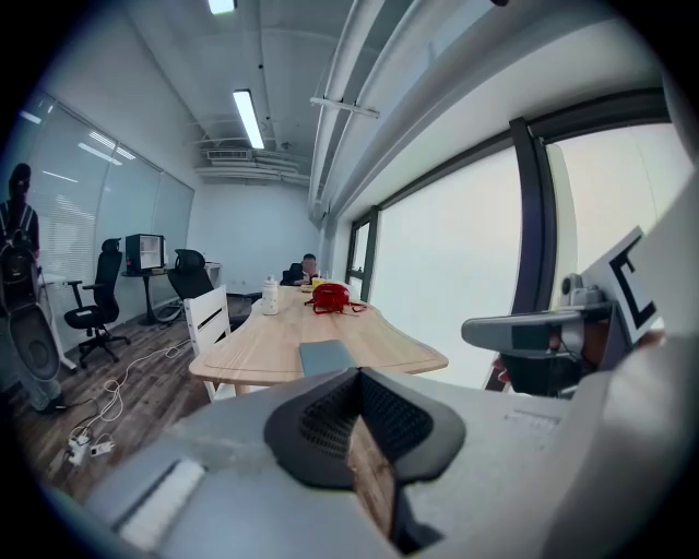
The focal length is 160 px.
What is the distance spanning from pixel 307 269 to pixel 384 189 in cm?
132.9

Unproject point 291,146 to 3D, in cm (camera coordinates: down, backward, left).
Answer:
(-250.8, -245.0, 115.2)

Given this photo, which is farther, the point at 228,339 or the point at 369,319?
the point at 369,319

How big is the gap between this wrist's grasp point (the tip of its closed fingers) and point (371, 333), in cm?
60.9

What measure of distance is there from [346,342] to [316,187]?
210.0cm

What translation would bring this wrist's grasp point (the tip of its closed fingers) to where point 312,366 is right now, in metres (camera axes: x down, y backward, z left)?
(0.170, -0.290, 0.114)

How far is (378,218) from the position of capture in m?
1.897

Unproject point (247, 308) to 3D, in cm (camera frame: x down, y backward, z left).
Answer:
(49.3, -271.3, 194.5)

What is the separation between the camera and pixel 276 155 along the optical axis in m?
2.679

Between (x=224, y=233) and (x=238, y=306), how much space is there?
1682mm

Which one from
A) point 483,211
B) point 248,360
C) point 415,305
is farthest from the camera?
point 415,305

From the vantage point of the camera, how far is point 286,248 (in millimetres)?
3474

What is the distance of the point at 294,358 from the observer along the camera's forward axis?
435 mm

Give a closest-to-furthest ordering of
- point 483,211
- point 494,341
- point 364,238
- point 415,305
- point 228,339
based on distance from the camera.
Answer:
point 494,341, point 228,339, point 483,211, point 415,305, point 364,238

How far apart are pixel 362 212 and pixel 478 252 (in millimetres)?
1762

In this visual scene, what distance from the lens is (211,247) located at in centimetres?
293.7

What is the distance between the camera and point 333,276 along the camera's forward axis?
9.214 ft

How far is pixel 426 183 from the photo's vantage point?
3.578ft

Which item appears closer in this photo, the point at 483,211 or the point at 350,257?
the point at 483,211

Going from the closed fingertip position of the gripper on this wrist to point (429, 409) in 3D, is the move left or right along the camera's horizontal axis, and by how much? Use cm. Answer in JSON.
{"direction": "right", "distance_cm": 2.2}

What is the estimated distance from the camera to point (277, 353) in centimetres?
44.7

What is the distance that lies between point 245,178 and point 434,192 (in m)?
3.961

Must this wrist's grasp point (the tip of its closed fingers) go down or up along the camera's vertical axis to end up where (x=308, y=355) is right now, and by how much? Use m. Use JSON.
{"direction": "down", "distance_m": 0.162}

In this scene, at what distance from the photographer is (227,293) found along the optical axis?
10.437 feet

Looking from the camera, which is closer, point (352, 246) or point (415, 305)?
point (415, 305)

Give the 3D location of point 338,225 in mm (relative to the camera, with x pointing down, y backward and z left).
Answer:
(-961, -2720, 259)

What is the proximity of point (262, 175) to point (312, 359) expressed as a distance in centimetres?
387.0
